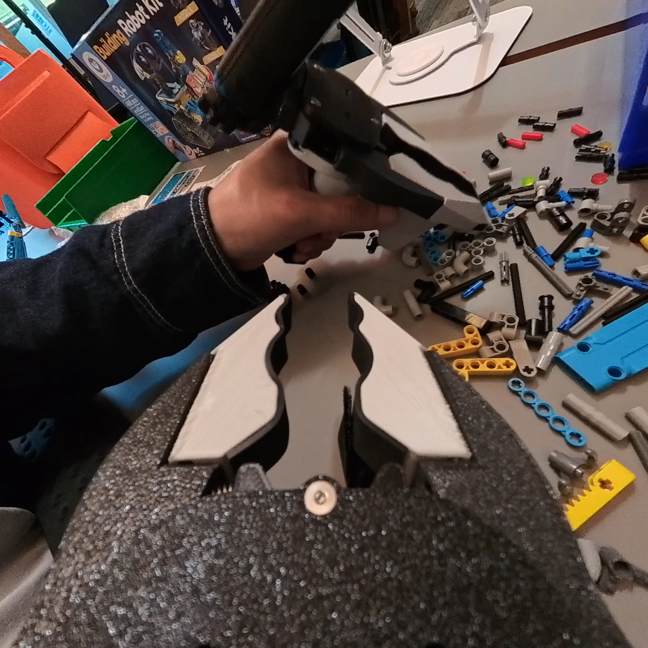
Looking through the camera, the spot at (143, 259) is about 7.3 inches away.
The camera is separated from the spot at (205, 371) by 3.4 inches.
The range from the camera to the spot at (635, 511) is 4.5 inches.
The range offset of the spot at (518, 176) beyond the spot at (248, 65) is 3.9 inches.
